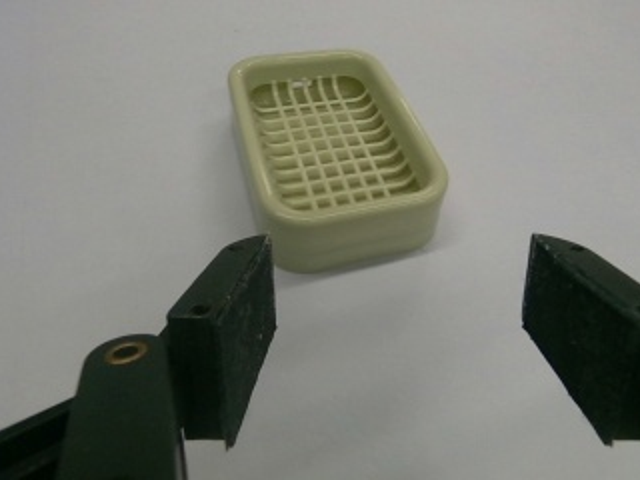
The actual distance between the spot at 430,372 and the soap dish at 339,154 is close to 11.3 cm.
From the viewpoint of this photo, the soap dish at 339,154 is 21.9 cm away.
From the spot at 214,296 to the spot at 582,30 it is 39.9 cm.
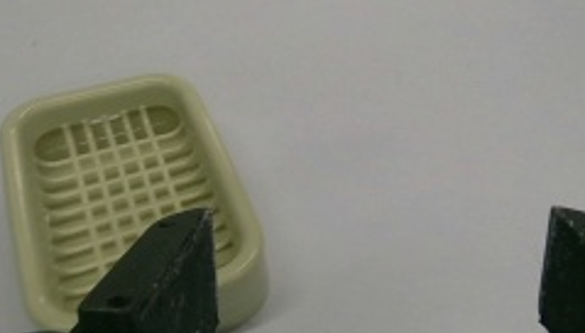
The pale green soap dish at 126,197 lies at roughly 22.7 cm from the camera.
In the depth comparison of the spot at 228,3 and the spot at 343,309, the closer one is the spot at 343,309.
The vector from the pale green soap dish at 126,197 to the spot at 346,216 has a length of 9.7 cm.
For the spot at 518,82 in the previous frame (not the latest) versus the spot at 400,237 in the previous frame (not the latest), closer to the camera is the spot at 400,237 in the previous frame (not the latest).
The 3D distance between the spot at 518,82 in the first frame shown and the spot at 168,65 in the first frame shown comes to 23.5 cm.
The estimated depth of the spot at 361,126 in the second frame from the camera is 28.5 cm.
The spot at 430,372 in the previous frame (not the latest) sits 16.8 cm from the camera.
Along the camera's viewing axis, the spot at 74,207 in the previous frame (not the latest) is 21.4 cm out.
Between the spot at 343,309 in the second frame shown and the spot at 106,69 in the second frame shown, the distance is 19.4 cm.
